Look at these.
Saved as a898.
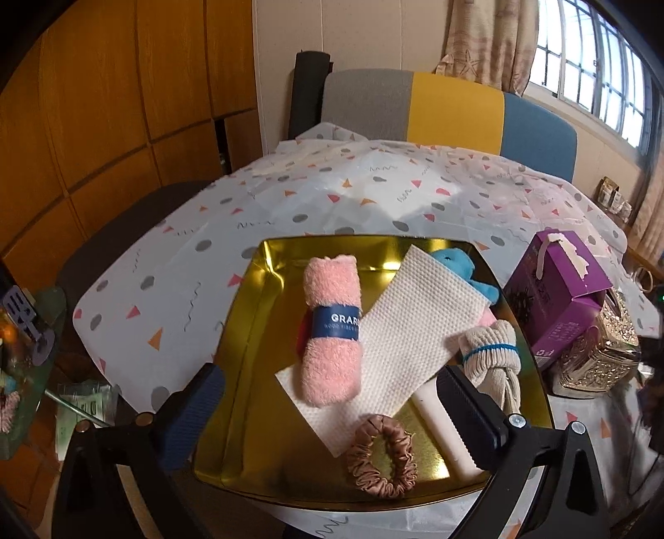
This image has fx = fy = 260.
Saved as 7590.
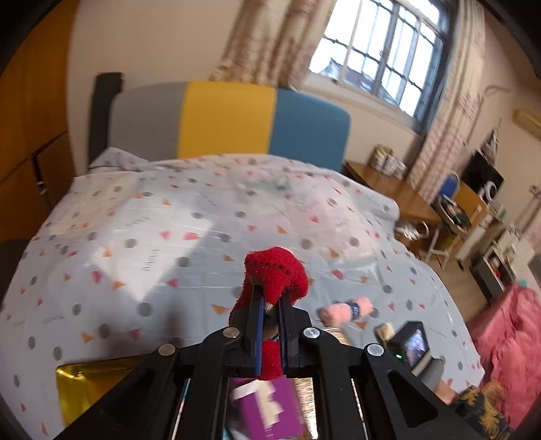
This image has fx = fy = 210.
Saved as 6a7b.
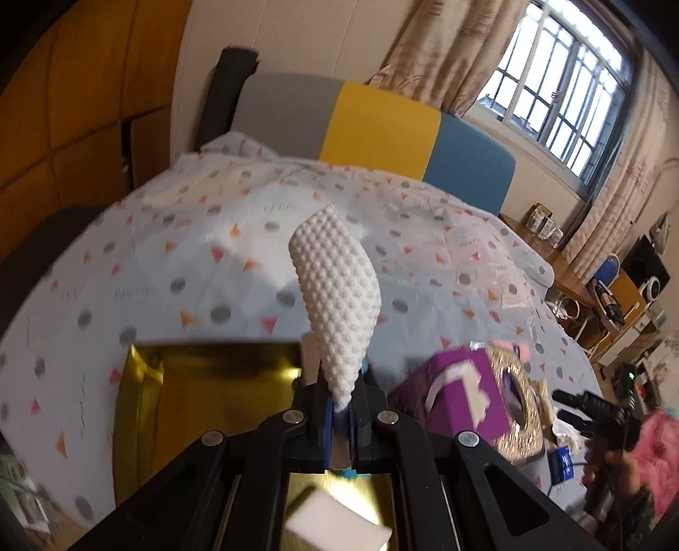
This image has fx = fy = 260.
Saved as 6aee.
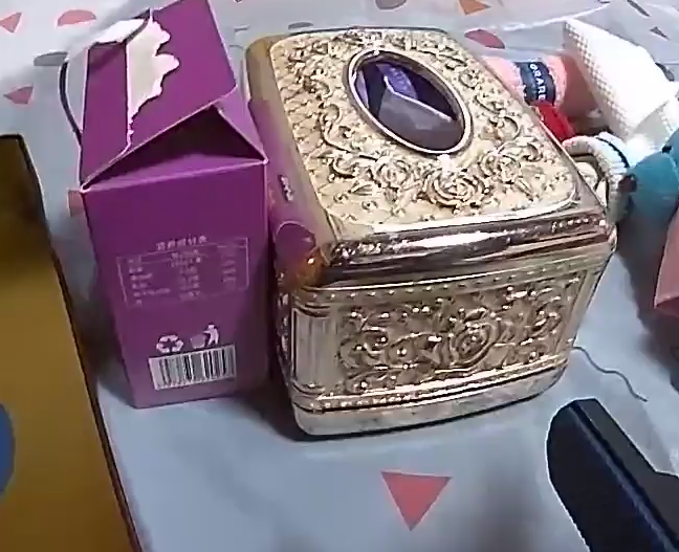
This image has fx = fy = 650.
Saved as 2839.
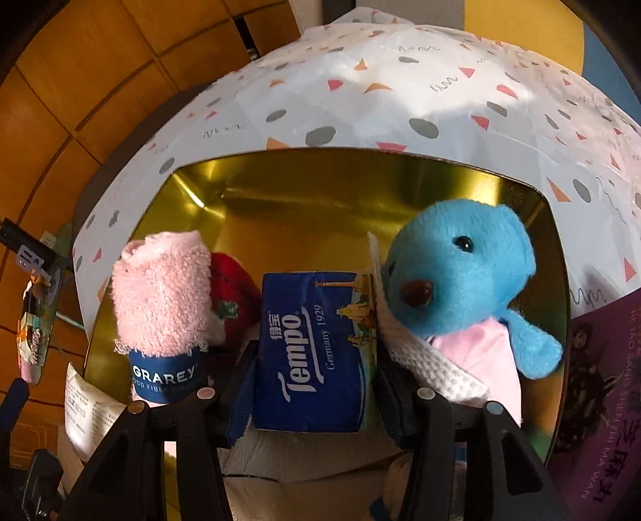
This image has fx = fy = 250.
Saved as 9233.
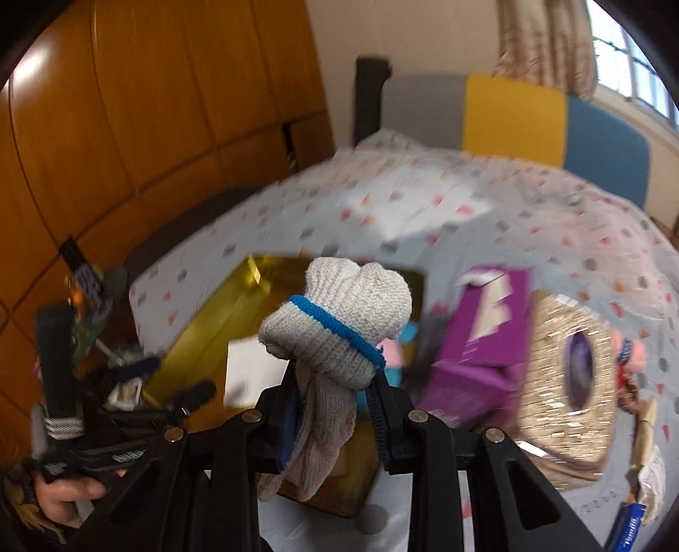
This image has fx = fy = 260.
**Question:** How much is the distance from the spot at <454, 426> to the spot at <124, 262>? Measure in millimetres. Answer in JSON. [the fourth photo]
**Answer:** {"result_mm": 151}

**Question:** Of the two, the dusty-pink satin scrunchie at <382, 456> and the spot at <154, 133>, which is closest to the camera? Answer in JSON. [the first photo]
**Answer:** {"result": "dusty-pink satin scrunchie at <382, 456>"}

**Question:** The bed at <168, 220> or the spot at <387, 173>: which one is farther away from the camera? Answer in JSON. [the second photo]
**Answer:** {"result": "spot at <387, 173>"}

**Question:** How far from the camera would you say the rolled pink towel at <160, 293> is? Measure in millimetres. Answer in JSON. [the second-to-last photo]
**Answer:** {"result_mm": 83}

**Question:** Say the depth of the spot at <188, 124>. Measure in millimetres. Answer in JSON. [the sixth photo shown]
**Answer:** {"result_mm": 773}

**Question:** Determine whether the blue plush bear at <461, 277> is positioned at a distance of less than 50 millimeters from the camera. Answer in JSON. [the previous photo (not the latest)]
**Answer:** {"result": false}

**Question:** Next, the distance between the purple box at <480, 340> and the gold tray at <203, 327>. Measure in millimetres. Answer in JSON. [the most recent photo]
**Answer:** {"result_mm": 338}

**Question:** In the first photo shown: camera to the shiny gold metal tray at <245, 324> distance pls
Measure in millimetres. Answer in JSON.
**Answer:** {"result_mm": 259}

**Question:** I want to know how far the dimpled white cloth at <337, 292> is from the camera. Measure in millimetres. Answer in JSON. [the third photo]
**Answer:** {"result_mm": 86}

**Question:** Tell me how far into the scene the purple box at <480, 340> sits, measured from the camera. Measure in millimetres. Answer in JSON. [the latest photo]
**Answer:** {"result_mm": 147}

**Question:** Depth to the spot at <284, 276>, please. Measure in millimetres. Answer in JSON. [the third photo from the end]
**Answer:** {"result_mm": 214}

